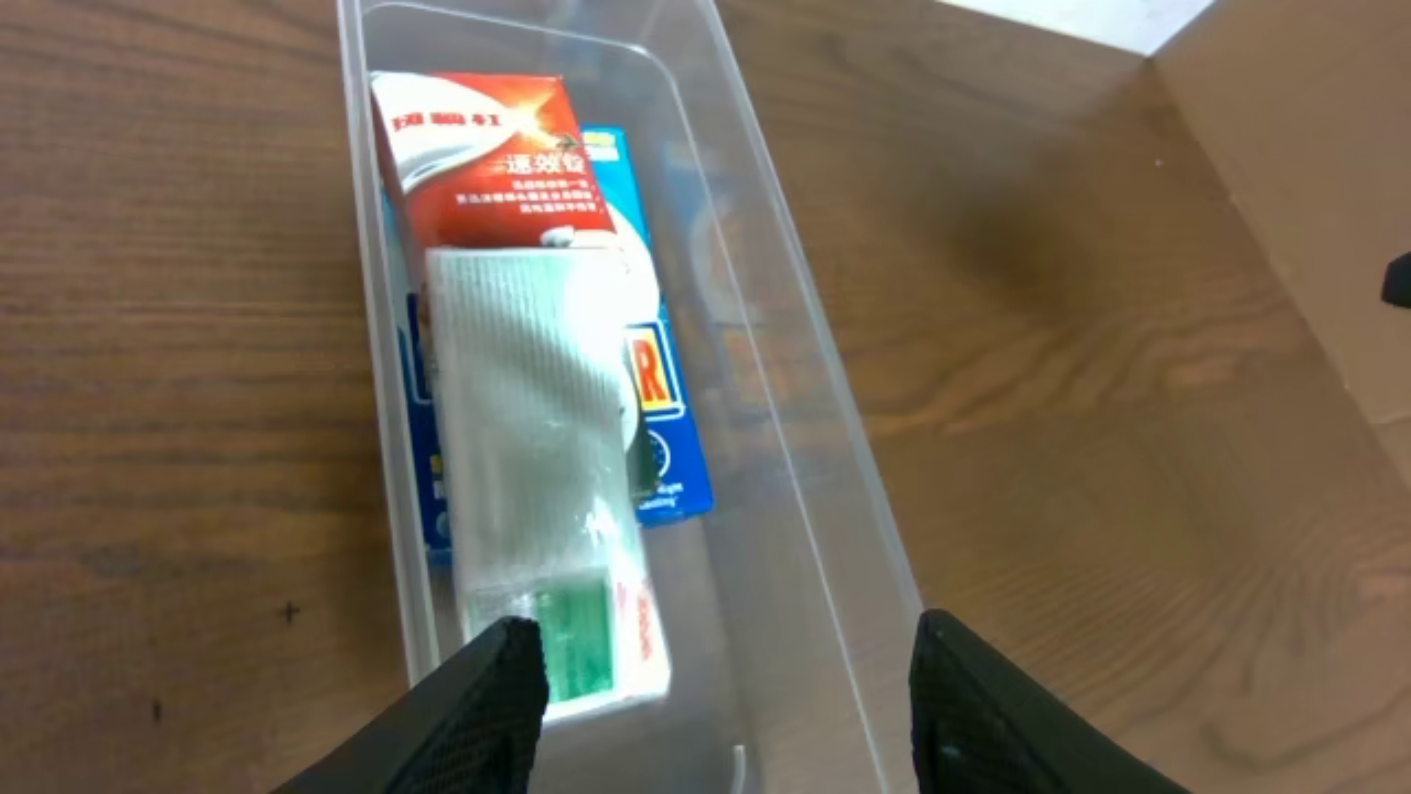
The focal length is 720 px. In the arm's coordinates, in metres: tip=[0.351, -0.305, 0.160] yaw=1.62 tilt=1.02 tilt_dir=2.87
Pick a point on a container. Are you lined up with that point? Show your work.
Container: pixel (801, 671)
Going straight down, the gripper lands at: (464, 720)
Error right in the picture ~ 0.126 m
Error up in the picture ~ 0.024 m
Picture right, in the arm's axes = (cos(yaw), sin(yaw)) = (cos(1.62), sin(1.62)) = (-0.049, 0.999)
Picture up, in the arm's axes = (-sin(yaw), cos(yaw)) = (-0.999, -0.049)
Move = error right * picture right + error up * picture up = 0.126 * (-0.049, 0.999) + 0.024 * (-0.999, -0.049) = (-0.030, 0.125) m
Goal = tip + move = (0.351, -0.305) + (-0.030, 0.125) = (0.321, -0.180) m
Distance to move = sqrt((-0.030)**2 + 0.125**2) = 0.129 m
Lined up (within 0.02 m)? 0.129 >= 0.02, so no
